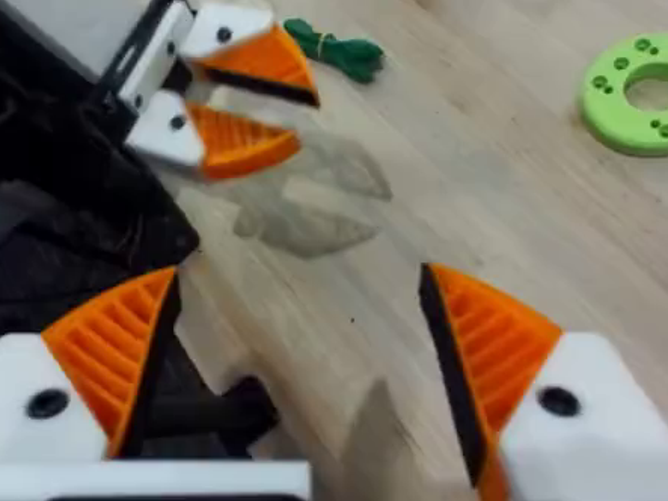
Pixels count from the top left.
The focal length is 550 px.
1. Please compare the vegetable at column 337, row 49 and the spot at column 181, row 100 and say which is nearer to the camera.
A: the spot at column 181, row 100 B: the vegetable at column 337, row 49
A: the spot at column 181, row 100
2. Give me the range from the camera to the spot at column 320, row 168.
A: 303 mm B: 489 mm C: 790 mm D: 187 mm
B: 489 mm
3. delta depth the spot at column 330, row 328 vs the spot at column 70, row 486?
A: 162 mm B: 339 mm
B: 339 mm
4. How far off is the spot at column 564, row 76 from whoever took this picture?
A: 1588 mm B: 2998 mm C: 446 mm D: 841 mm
C: 446 mm
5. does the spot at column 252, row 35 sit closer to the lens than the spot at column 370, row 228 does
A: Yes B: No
A: Yes
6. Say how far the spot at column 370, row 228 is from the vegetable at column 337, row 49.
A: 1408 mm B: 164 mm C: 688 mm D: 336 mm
B: 164 mm
